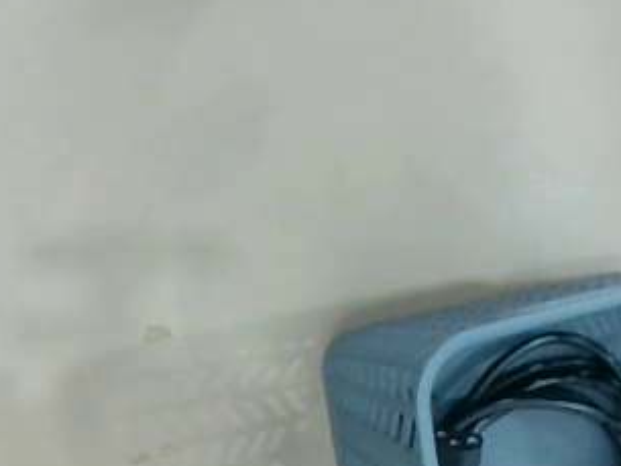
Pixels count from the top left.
Q: Along the viewing direction, how far away is point x=21, y=391?
1: 296 mm 2: 640 mm
A: 1
Q: Depth estimate for point x=538, y=399, please.
1: 228 mm 2: 332 mm
A: 2
Q: Please report the distance between the lens and point x=165, y=391.
1: 623 mm 2: 320 mm
A: 2
Q: Depth reading at point x=314, y=45?
1: 158 mm 2: 351 mm 3: 236 mm 4: 523 mm
A: 2
Q: distance point x=565, y=452 and point x=210, y=108
1: 135 mm 2: 244 mm 3: 74 mm
A: 2
